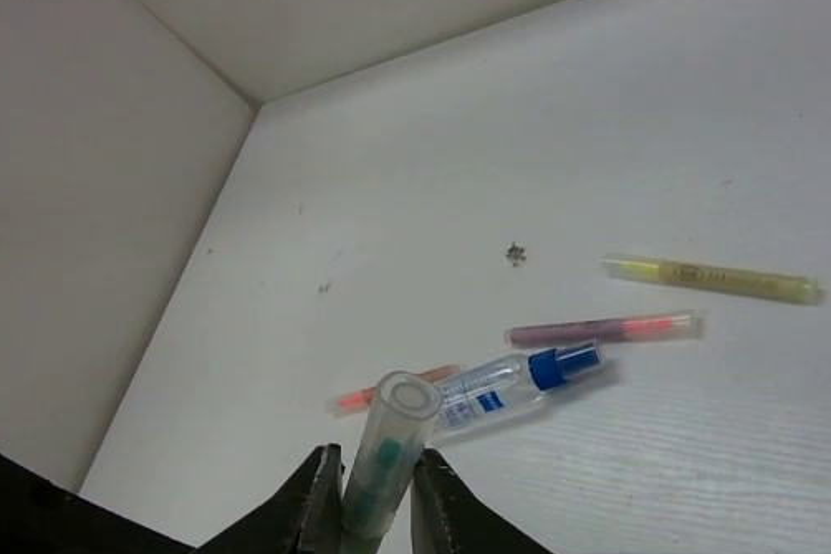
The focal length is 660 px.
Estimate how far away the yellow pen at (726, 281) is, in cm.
35.8
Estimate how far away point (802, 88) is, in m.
0.378
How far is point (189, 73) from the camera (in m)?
0.797
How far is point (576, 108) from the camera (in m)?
0.491
